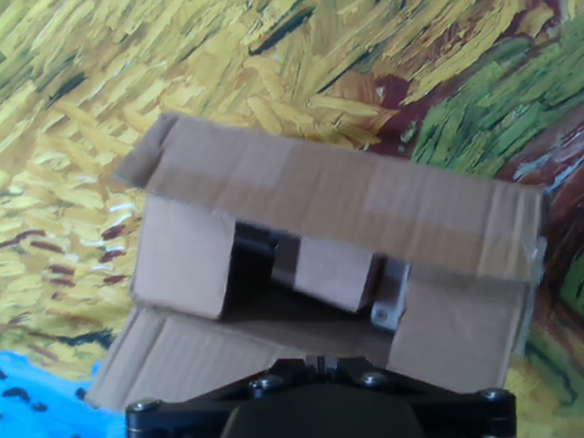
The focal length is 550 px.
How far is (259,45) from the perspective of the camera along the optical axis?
0.441 metres

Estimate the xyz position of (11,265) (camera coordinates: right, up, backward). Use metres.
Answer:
(-0.249, -0.042, -0.513)

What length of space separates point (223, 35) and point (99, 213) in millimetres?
184

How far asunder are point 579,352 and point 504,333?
157 millimetres

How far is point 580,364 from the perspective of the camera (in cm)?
37.7

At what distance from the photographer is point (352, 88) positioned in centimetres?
42.0

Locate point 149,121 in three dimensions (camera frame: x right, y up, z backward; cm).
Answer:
(-11.9, 8.2, -47.0)

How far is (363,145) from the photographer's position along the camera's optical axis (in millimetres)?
418

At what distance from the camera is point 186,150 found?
0.964 feet

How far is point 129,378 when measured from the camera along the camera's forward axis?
0.301m

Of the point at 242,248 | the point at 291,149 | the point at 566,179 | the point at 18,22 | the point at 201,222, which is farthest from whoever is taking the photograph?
the point at 18,22

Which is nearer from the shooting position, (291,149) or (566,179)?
(291,149)

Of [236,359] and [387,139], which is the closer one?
[236,359]

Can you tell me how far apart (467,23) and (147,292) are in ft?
0.947

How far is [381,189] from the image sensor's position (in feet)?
0.868

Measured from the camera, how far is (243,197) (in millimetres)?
271

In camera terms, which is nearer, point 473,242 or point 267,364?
point 473,242

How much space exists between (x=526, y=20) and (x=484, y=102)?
0.209ft

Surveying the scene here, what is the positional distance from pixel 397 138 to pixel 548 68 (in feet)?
0.380

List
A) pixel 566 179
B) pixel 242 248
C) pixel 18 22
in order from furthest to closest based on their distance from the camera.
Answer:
pixel 18 22 > pixel 566 179 > pixel 242 248

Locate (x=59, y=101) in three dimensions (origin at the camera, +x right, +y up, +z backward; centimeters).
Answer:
(-20.1, 10.2, -49.4)

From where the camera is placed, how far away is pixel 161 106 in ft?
1.532

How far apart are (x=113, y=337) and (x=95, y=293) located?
0.041 m
